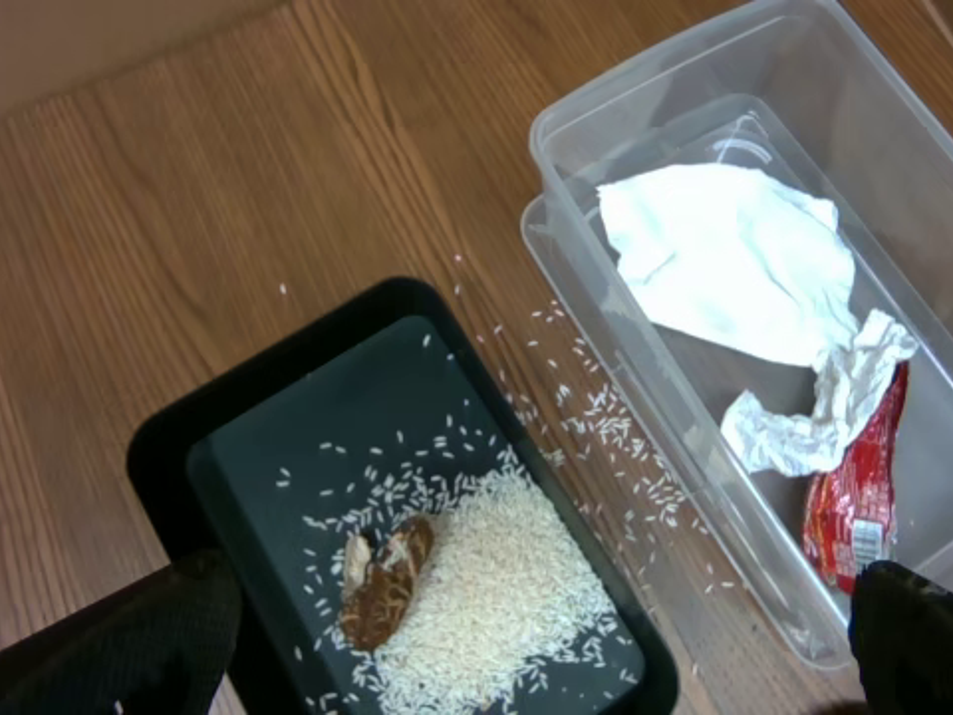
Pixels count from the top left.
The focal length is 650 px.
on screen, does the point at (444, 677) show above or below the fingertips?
below

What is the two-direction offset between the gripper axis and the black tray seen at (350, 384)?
left by 4.7 inches; down by 4.3 inches

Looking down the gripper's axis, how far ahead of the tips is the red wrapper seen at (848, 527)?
approx. 8.3 inches

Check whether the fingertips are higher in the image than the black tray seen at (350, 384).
no

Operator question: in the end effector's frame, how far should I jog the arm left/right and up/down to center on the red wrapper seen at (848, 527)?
right by 6.6 inches; down by 6.6 inches

